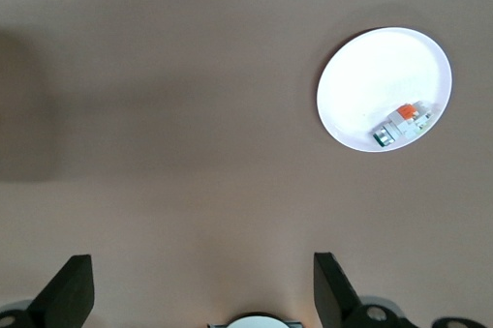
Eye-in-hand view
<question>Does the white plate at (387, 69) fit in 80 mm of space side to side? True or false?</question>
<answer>false</answer>
